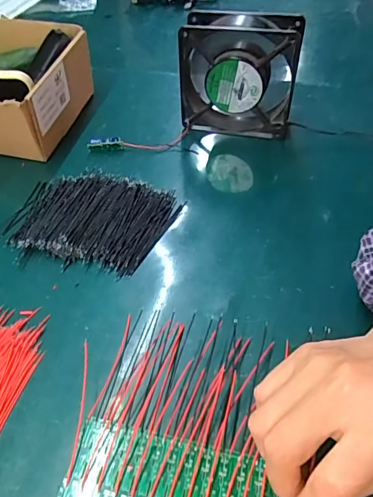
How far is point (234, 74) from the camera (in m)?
0.448
